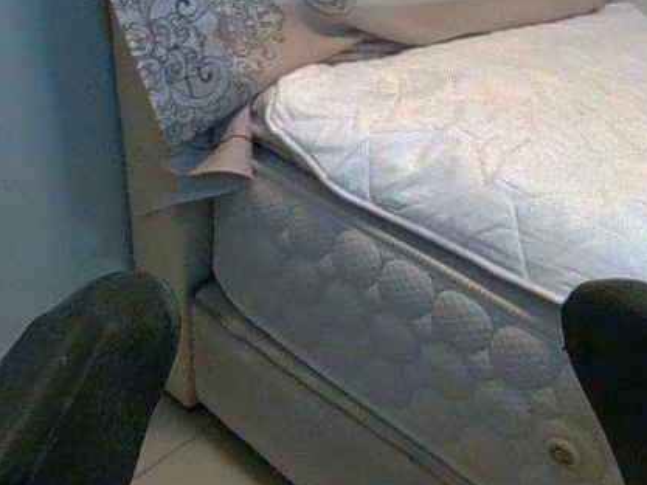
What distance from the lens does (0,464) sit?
0.191ft

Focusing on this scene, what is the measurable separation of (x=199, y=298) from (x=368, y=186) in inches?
14.35

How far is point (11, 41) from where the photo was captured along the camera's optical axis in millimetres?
750

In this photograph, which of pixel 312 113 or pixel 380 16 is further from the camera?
pixel 380 16

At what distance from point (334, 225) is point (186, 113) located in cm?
21.4

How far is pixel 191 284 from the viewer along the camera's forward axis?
921 millimetres

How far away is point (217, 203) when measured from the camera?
2.737ft

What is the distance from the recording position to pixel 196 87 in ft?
2.380

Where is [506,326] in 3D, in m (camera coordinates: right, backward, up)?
(0.171, -0.590, -0.077)

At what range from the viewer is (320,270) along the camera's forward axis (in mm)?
734

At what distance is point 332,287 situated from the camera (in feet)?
2.390

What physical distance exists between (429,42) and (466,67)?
0.133 metres

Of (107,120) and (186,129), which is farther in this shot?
(107,120)

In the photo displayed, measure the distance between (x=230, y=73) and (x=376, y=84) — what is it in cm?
18.7

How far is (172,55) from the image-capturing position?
70.6 centimetres

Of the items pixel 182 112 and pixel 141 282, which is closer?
pixel 141 282

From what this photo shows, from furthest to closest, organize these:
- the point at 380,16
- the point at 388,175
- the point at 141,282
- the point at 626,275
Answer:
the point at 380,16, the point at 388,175, the point at 626,275, the point at 141,282

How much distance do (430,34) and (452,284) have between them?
0.556m

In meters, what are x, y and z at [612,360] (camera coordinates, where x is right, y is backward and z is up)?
(0.041, -0.090, -0.017)

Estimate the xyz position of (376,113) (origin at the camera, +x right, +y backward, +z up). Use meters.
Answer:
(0.061, -0.731, 0.149)

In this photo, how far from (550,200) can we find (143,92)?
46.5cm

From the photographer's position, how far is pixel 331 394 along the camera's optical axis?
2.588 feet

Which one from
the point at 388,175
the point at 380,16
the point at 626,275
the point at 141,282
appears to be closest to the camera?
the point at 141,282
